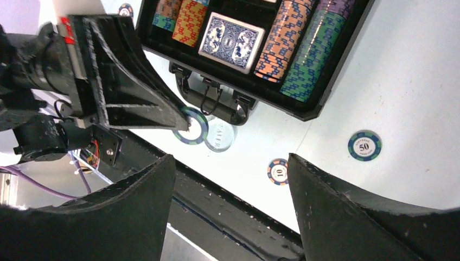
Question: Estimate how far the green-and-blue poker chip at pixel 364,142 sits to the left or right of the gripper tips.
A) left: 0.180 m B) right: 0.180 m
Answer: B

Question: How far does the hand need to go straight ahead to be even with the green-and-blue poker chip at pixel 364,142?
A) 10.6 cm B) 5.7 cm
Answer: A

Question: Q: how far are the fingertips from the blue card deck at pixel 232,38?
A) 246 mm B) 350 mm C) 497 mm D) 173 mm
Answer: A

